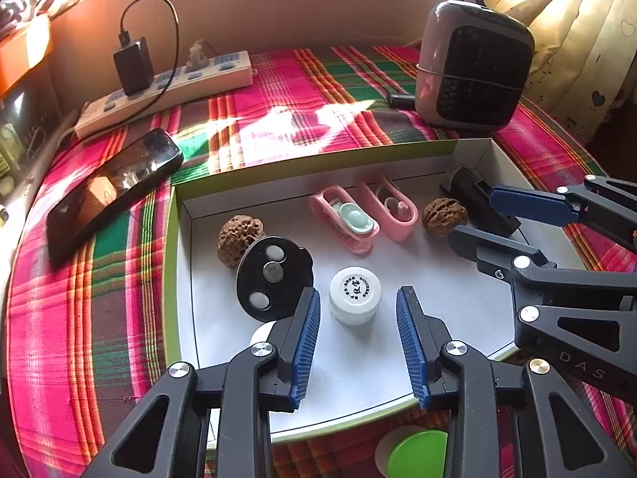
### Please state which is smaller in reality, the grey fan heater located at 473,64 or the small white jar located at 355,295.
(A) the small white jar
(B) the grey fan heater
A

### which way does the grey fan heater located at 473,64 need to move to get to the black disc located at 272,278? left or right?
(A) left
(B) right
A

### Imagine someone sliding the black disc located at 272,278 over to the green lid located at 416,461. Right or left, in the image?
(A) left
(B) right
B

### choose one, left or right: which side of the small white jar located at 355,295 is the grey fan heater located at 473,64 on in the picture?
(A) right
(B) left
A

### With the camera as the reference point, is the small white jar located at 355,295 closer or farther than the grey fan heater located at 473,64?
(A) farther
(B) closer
B

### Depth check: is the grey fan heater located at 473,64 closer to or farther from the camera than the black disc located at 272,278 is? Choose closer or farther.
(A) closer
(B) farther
B

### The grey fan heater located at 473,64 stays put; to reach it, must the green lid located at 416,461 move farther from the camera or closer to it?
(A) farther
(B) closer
A

